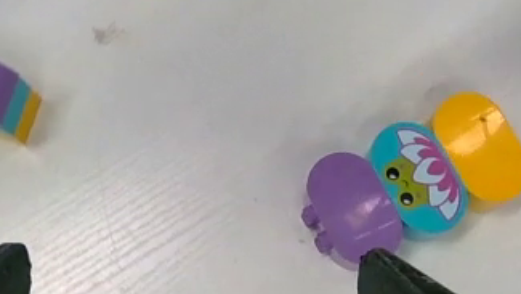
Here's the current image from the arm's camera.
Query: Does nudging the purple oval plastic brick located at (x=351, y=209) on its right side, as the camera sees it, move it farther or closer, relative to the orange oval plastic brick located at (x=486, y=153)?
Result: farther
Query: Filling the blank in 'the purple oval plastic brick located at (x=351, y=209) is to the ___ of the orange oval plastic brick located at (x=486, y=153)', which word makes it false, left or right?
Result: right
